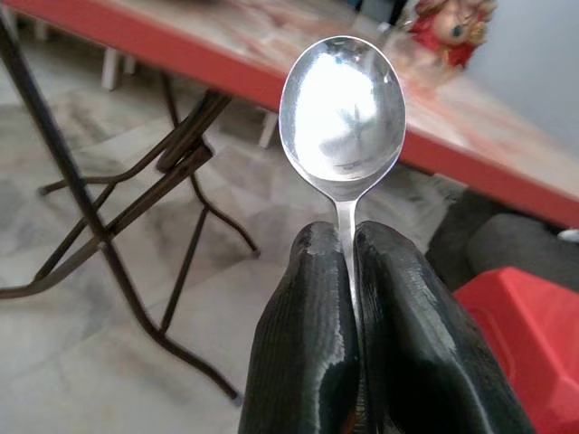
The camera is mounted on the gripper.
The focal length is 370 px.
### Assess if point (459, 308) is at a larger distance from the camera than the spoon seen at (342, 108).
no

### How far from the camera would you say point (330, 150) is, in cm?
11.8 cm

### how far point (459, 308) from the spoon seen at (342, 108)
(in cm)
7.9 cm

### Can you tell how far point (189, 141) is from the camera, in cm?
58.4 cm

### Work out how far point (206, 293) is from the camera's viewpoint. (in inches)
39.5 in

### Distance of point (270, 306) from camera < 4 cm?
no

